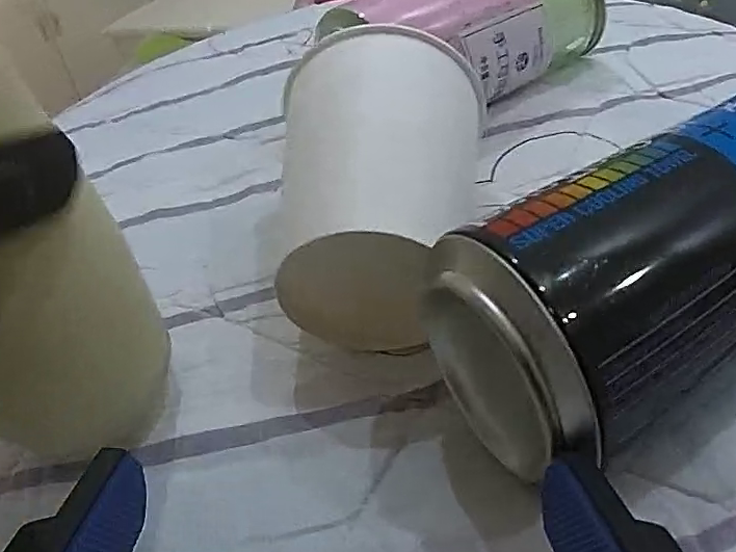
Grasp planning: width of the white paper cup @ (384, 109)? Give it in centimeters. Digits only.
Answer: 5.3
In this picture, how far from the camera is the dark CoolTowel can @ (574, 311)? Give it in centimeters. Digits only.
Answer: 10.7
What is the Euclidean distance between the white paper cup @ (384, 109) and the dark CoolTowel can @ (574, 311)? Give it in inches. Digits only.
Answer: 3.7
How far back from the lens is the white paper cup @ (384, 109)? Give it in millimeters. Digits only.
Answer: 176
